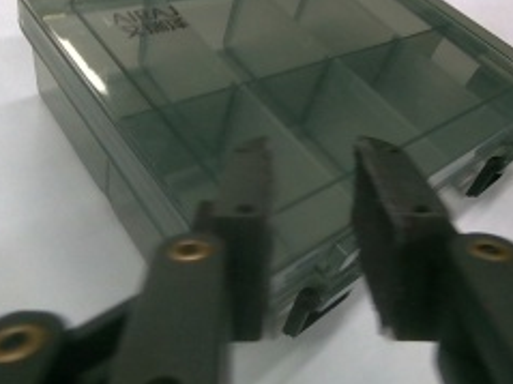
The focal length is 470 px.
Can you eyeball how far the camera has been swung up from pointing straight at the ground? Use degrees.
41 degrees
